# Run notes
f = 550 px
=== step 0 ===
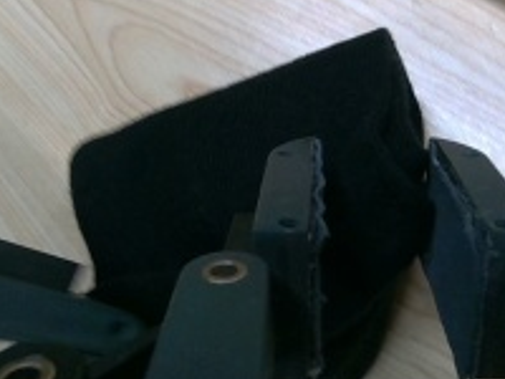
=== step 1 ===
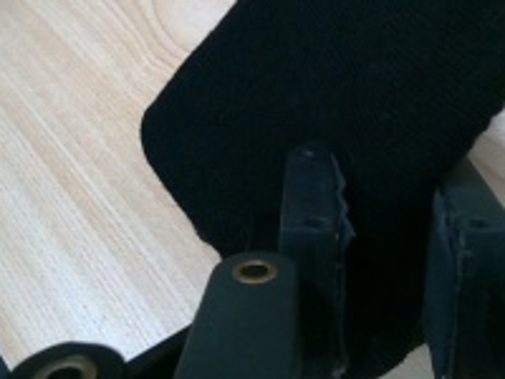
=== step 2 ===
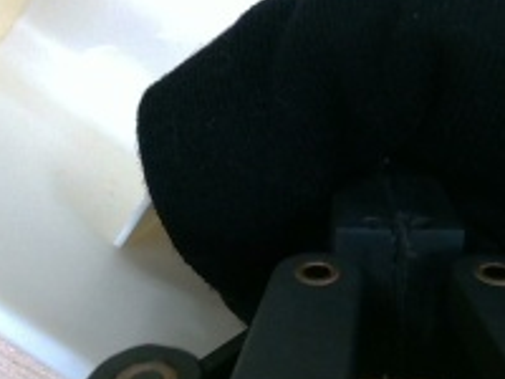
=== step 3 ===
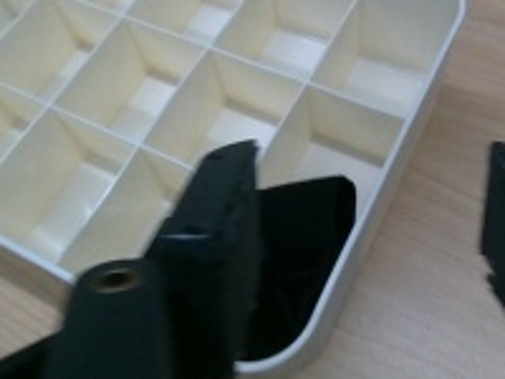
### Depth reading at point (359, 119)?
265 mm.

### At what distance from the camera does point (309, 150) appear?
302 mm.

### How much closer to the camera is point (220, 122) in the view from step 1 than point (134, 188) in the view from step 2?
25 mm.

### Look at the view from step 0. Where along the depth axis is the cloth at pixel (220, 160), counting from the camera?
104 mm.

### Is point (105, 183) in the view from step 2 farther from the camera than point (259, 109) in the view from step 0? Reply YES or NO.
YES.

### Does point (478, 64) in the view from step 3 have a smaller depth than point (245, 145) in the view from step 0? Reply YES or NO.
NO.

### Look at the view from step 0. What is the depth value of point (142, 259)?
110 mm.

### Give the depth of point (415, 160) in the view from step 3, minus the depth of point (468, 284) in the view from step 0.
214 mm.

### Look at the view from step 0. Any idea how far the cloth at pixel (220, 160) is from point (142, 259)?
25 mm.

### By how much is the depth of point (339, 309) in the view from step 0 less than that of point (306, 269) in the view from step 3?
111 mm.

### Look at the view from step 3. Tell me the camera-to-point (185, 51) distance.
295 mm.

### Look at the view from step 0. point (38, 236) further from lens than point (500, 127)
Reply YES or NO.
YES.

